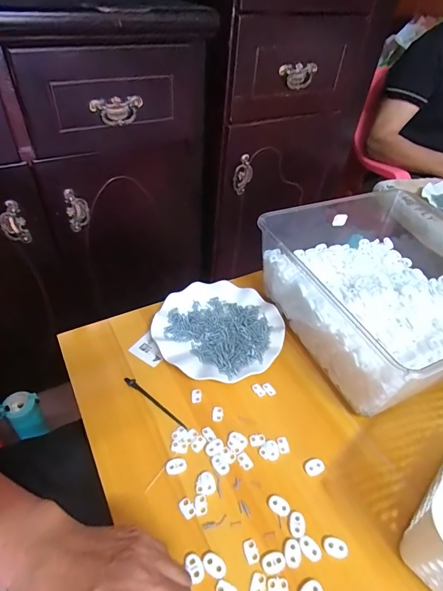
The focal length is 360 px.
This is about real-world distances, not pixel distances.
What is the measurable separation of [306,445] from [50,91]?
62.1 cm

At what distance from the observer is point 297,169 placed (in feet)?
3.352

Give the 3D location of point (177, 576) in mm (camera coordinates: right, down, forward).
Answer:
(-34, 213, 274)

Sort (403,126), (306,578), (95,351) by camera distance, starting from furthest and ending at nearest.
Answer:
(403,126) > (95,351) > (306,578)

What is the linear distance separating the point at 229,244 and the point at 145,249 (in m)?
0.206

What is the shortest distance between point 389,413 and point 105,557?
37.0 cm

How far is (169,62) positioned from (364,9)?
415 millimetres

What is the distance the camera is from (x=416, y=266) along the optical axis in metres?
0.625

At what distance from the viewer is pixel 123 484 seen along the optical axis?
0.382m

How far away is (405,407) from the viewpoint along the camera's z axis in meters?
0.479

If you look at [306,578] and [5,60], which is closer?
[306,578]

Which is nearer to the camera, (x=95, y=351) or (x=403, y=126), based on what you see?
(x=95, y=351)

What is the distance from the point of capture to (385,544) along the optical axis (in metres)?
0.361

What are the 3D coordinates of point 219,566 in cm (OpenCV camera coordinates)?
(-0.2, 25.3, 33.7)

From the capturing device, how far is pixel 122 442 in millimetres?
408

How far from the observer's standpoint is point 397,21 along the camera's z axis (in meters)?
1.354

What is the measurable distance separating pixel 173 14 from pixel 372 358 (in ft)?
1.935

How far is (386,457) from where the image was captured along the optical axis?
1.394ft

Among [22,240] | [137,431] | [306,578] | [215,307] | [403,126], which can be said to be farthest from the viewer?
[403,126]

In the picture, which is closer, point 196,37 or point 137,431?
point 137,431

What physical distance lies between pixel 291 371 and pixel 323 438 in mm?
98

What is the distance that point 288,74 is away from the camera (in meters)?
0.690

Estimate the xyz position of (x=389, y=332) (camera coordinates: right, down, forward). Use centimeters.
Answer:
(22.2, 4.9, 47.7)
